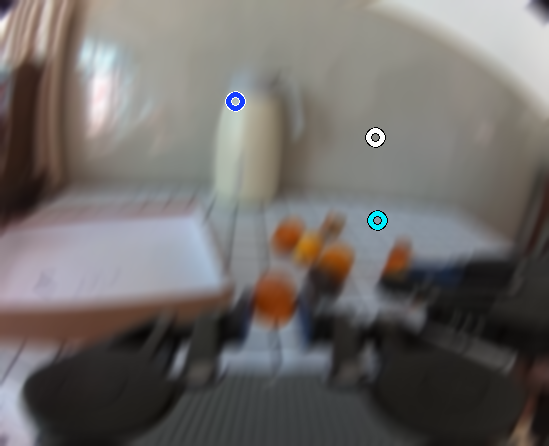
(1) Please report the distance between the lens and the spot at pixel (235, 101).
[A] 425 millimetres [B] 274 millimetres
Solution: A
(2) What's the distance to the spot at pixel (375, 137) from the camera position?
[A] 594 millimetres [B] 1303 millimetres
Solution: A
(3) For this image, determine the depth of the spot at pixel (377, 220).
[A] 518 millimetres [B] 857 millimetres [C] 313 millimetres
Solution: A
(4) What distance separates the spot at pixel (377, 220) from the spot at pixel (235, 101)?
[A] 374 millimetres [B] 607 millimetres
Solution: A
